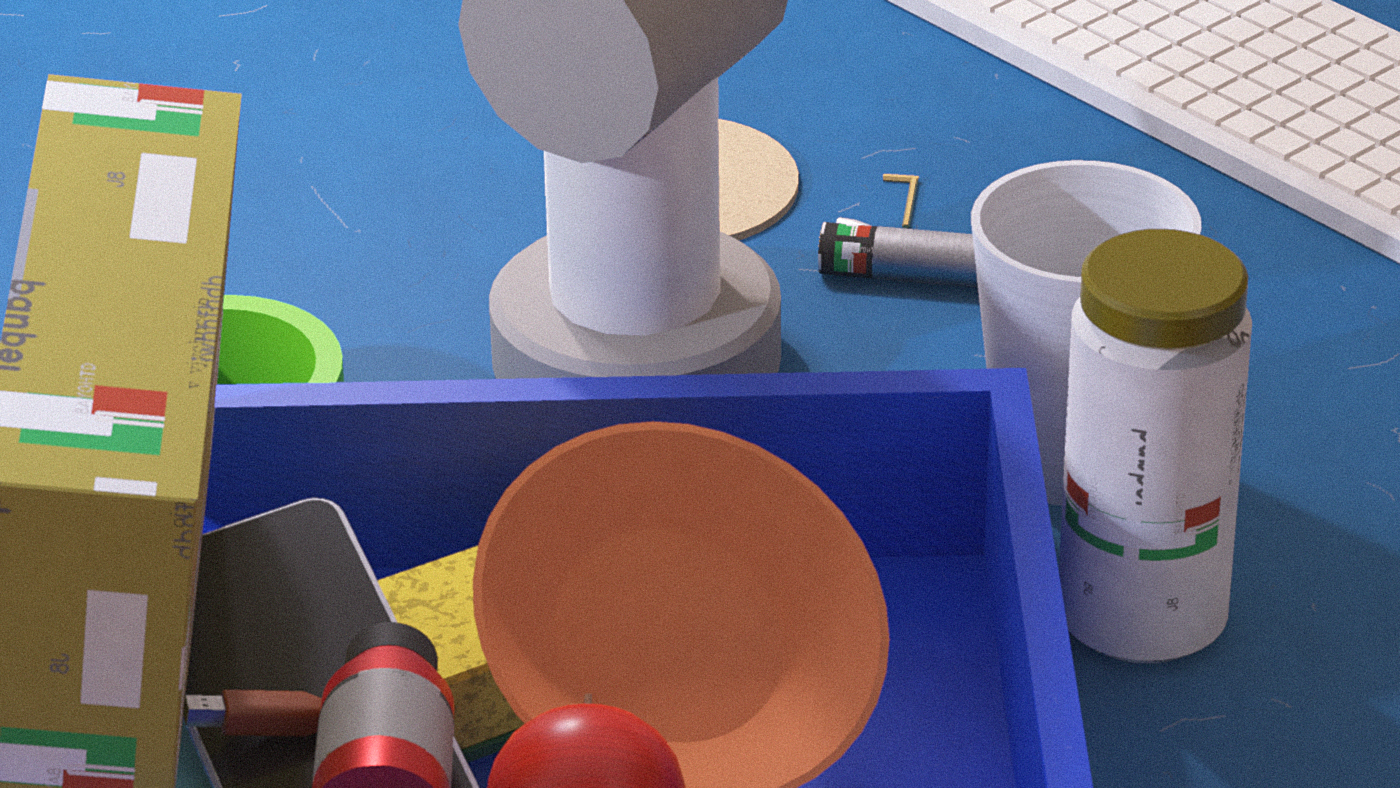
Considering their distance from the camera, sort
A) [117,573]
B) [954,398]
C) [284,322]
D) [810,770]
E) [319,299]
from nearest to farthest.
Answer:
[117,573]
[810,770]
[954,398]
[284,322]
[319,299]

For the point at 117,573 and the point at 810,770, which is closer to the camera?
the point at 117,573

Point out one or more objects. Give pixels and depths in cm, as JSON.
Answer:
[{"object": "hex key", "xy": [910, 196], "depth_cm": 159.6}, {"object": "battery", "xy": [897, 254], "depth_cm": 153.5}]

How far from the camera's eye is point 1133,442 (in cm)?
128.7

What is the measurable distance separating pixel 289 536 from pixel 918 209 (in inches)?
15.37

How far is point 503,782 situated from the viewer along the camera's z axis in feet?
3.859

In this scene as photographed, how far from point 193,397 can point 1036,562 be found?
0.301m

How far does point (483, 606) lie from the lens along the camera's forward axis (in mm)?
1244

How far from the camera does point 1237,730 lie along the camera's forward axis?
1.315m

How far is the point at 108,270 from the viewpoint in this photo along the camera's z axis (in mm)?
1167

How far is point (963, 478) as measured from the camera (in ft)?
4.507

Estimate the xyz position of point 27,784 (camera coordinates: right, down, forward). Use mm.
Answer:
(-201, 117, 1157)

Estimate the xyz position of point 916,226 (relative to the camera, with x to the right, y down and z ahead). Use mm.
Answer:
(89, -69, 1582)

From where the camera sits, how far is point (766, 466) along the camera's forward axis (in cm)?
129.9

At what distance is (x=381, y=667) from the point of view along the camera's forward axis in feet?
3.962

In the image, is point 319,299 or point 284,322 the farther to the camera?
point 319,299

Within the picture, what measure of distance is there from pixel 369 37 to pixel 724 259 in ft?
0.950
